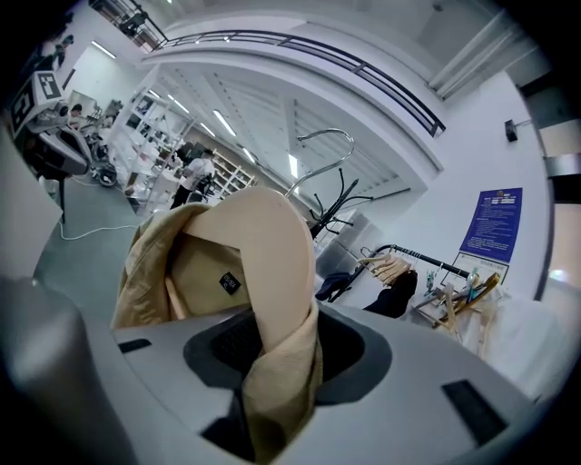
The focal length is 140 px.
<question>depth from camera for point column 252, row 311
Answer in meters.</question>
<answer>Approximately 0.088 meters.</answer>
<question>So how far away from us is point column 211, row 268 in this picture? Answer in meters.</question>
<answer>Approximately 0.128 meters.</answer>
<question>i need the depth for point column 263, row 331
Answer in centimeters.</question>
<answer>Approximately 8.0 centimeters.</answer>
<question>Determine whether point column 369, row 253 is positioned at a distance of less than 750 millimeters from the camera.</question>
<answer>No.</answer>
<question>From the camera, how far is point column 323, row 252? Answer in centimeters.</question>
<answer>Approximately 116.6 centimeters.</answer>
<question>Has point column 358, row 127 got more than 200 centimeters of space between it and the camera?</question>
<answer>No.</answer>
